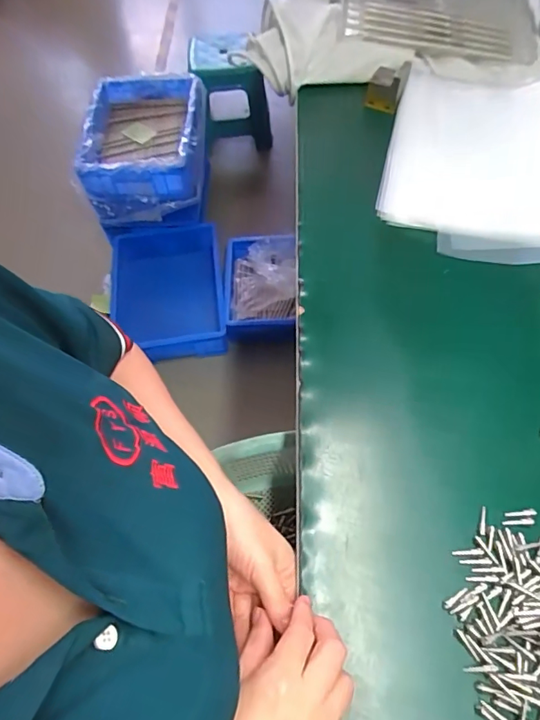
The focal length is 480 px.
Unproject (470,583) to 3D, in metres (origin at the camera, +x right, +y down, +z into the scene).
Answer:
(0.158, 0.176, 0.380)

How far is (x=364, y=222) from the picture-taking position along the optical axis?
0.687 meters

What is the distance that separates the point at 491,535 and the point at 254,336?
34.72 inches

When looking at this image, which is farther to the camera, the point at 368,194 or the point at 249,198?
the point at 249,198

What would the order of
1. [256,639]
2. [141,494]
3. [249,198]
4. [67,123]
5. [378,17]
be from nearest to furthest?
[141,494], [256,639], [378,17], [249,198], [67,123]

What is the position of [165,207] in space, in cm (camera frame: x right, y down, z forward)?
(-26.5, -38.8, 122.7)

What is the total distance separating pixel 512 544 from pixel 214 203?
5.056 ft

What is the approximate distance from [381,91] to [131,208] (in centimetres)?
77.6

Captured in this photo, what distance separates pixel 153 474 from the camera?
0.915 feet

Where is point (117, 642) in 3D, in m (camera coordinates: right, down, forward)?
(-0.071, 0.132, 0.226)

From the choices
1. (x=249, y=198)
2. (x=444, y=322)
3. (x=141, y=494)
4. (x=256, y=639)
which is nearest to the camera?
(x=141, y=494)

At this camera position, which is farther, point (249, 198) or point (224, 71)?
point (249, 198)

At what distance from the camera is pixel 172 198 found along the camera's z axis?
120.8 cm

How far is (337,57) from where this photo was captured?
2.092 feet

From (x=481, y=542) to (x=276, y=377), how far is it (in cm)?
86.0

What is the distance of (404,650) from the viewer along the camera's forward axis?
1.194 ft

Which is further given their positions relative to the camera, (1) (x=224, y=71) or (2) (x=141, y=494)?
(1) (x=224, y=71)

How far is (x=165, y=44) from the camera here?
1597 millimetres

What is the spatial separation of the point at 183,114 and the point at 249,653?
125.6 cm

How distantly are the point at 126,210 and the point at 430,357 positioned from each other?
96.2 centimetres

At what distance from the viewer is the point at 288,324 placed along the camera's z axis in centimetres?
118.2

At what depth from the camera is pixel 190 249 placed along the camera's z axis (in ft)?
4.429

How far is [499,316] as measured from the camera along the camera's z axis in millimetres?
494
